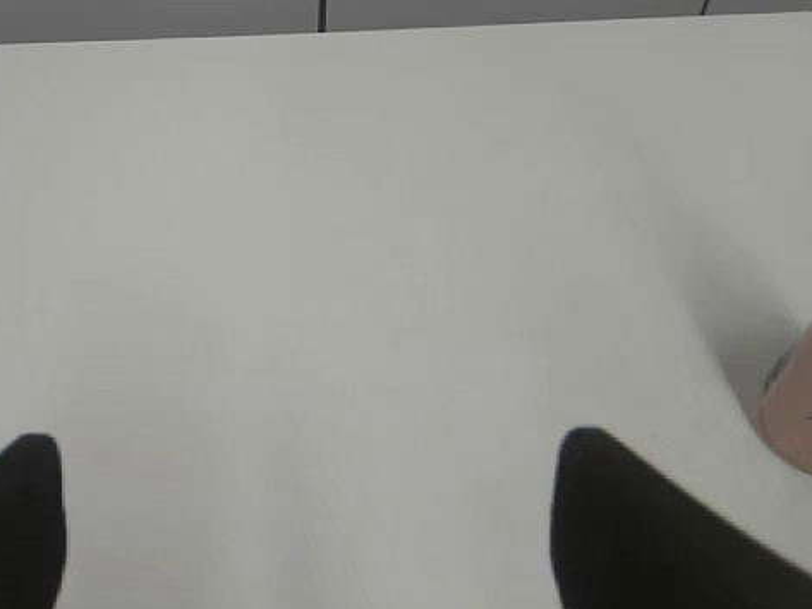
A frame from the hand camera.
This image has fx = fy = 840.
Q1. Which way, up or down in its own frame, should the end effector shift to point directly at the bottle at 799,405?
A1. down

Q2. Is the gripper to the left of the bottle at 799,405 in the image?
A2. yep

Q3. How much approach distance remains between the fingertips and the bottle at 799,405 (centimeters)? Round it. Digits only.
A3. 22

